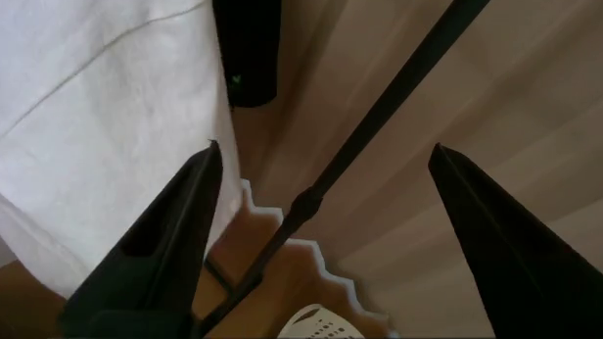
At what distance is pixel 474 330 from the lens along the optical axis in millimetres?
973

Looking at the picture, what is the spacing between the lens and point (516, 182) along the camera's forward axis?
24.72 inches

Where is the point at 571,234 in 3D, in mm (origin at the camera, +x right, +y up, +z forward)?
(532, -129, 614)

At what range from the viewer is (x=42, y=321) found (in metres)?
0.84

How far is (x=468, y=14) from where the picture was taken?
0.21 meters

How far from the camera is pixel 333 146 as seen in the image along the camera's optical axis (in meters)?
0.92

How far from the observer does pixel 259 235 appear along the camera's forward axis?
1.15m

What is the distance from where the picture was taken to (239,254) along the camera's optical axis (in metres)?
1.09

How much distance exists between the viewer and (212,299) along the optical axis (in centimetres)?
97.3

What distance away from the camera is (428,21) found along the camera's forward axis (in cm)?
57.7
